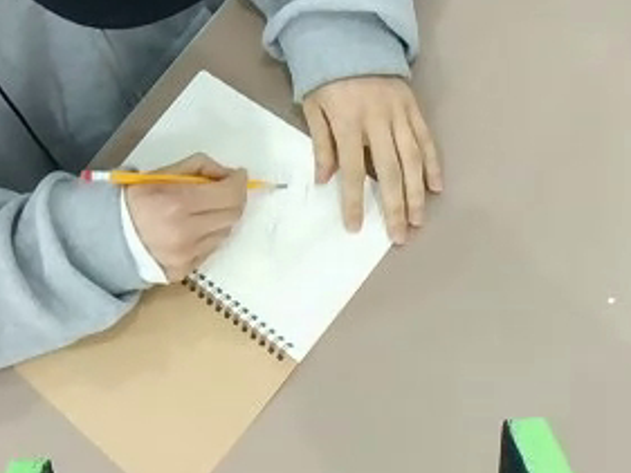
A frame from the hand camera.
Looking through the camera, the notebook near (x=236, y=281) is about 59 cm away.
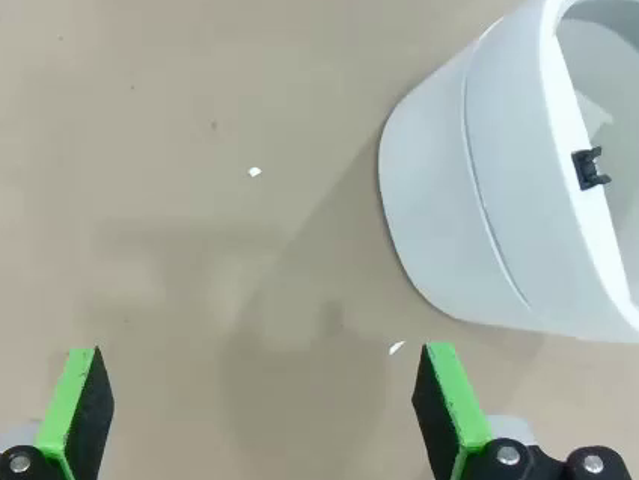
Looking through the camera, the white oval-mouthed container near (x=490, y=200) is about 18 cm away.
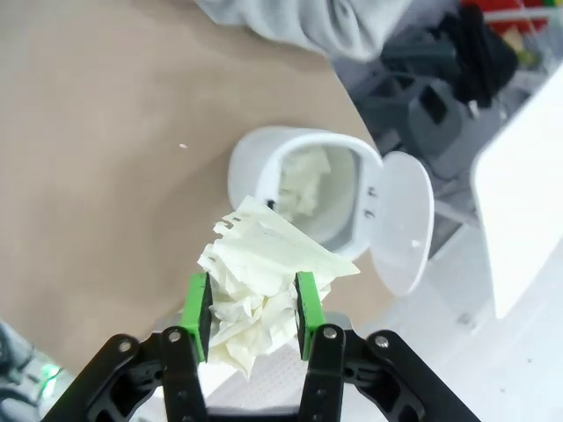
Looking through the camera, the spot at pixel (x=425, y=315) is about 155 cm away.
